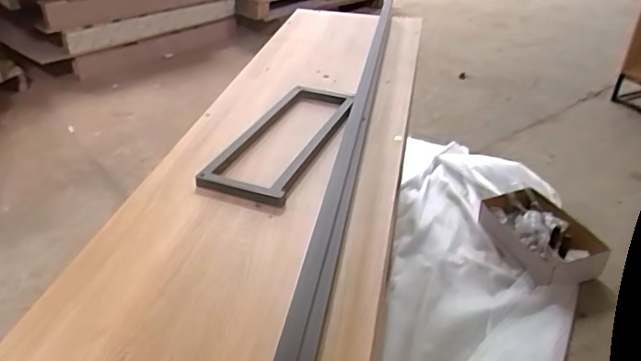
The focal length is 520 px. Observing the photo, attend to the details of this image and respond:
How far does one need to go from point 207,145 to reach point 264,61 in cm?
50.3

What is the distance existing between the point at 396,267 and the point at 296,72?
0.729 meters

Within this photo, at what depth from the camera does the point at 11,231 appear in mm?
1837

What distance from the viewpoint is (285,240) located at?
75.3 cm

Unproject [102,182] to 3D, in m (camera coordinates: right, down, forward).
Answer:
(-0.906, 0.010, 2.182)

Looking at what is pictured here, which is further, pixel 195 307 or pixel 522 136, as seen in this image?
pixel 522 136

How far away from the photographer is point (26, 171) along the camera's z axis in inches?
91.57

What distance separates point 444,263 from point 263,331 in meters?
1.194

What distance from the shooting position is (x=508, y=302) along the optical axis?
1.565 m

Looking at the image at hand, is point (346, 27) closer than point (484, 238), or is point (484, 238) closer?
point (346, 27)

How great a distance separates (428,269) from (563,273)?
1.332ft

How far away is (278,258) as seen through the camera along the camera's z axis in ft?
2.370

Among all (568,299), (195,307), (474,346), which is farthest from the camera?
(568,299)

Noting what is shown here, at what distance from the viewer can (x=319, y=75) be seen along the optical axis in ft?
4.336

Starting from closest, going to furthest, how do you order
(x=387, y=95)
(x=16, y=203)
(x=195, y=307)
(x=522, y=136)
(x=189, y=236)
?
(x=195, y=307)
(x=189, y=236)
(x=387, y=95)
(x=16, y=203)
(x=522, y=136)

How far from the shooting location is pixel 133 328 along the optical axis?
60.4cm

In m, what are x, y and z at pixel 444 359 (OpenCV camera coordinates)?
(0.327, 0.473, 1.384)

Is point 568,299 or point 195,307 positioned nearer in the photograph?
point 195,307

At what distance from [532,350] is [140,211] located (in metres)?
1.118

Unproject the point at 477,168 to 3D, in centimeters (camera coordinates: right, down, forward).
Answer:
(65.4, -4.8, 218.6)

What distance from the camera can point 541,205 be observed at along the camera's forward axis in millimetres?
1874

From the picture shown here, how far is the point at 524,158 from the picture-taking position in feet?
8.523

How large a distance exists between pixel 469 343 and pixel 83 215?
138.4cm
